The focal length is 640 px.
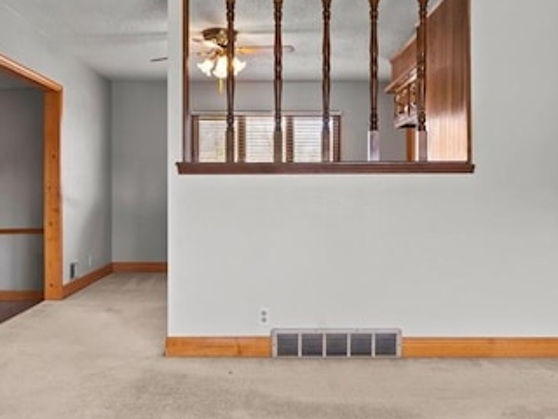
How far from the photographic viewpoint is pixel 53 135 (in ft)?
21.1

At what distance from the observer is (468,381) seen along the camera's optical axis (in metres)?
3.65

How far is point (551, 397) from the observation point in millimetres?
3373

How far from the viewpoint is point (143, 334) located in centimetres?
485

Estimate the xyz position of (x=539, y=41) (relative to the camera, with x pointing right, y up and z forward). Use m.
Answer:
(1.69, 1.10, 4.22)

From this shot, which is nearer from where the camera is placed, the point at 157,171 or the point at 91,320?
the point at 91,320

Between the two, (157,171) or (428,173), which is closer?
(428,173)

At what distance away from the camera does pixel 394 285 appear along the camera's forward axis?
4.22 m

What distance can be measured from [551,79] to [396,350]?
2.02 meters

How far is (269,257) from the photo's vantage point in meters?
4.20

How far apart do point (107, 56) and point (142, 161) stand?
2.03 m

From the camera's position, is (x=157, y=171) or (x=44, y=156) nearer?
(x=44, y=156)

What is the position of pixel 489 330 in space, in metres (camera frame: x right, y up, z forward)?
(1.37, -0.79, 4.24)

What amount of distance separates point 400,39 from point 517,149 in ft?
7.69

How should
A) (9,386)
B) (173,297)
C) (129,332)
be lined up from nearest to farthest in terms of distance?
(9,386) < (173,297) < (129,332)

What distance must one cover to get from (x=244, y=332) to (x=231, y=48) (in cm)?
187

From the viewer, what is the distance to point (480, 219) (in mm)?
4227

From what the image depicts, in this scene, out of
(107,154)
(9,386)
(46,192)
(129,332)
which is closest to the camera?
(9,386)

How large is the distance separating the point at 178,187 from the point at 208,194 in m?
0.20

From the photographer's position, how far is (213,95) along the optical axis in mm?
8493

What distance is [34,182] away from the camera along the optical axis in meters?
7.11

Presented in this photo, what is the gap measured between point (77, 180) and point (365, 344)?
4.20 meters

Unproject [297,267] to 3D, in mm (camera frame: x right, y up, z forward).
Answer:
(117, -381, 4204)
